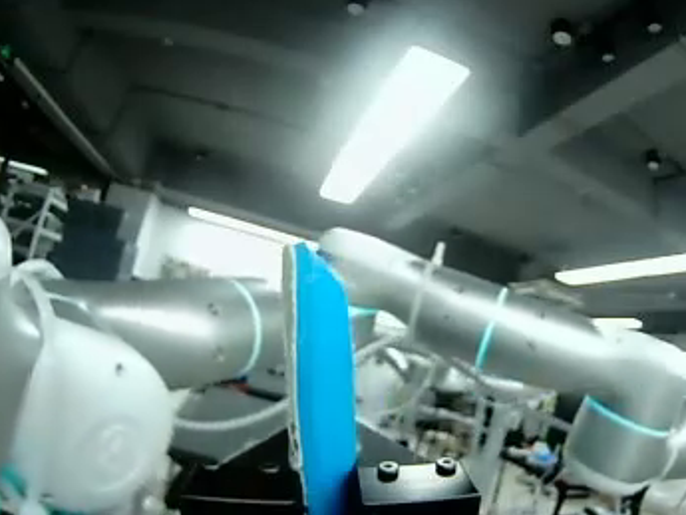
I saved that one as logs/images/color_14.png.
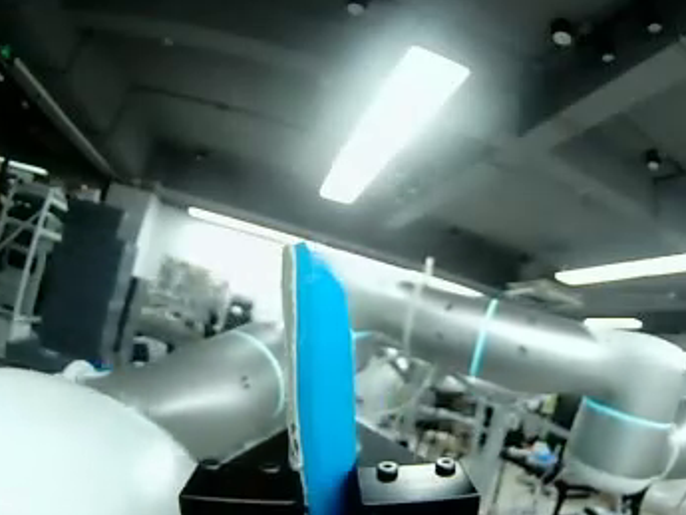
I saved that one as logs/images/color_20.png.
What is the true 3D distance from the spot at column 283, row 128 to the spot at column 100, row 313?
Approximately 2.42 metres.
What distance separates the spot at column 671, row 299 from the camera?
Approximately 4.18 metres.
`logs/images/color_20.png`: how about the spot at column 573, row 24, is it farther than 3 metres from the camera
No.
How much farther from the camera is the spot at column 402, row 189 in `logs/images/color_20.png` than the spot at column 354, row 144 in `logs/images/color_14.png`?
1.64 metres.
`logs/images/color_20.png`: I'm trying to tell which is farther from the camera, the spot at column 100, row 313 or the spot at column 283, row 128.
The spot at column 283, row 128.
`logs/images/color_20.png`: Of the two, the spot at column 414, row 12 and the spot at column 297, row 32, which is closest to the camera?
The spot at column 414, row 12.
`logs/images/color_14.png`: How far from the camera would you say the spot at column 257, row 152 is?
Approximately 4.05 metres.
